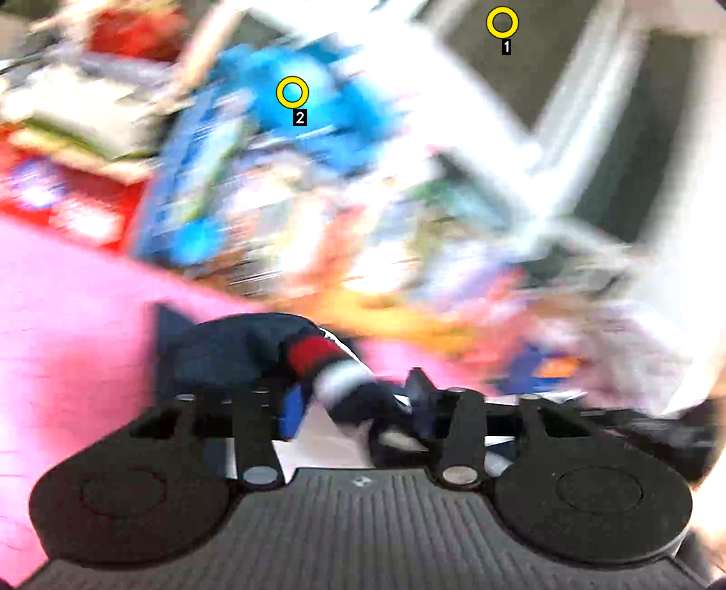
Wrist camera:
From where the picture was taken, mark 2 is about 45.0 cm away.
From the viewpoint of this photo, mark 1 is 62.4 cm away.
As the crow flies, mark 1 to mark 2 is 65.1 cm.
